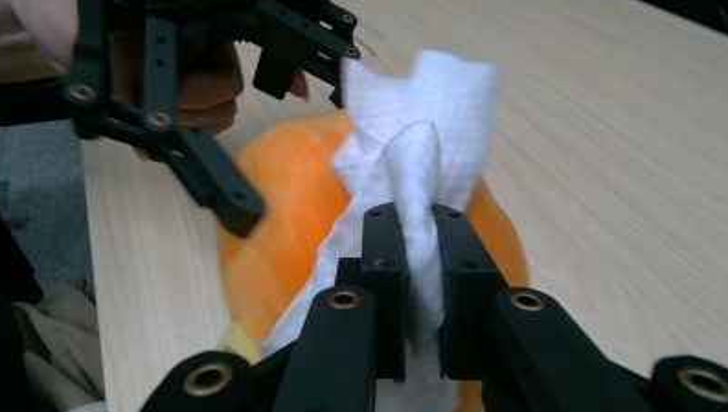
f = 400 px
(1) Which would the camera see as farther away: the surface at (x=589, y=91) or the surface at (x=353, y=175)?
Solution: the surface at (x=589, y=91)
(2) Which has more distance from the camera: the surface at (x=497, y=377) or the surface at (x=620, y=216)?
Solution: the surface at (x=620, y=216)
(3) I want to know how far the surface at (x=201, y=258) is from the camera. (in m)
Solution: roughly 0.236 m
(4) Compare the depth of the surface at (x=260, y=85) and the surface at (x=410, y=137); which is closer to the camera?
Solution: the surface at (x=410, y=137)
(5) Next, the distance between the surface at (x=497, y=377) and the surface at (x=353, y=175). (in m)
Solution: roughly 0.069 m
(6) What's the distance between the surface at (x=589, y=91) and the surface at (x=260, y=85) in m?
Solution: roughly 0.288 m
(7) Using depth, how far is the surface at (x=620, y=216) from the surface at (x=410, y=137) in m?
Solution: roughly 0.212 m
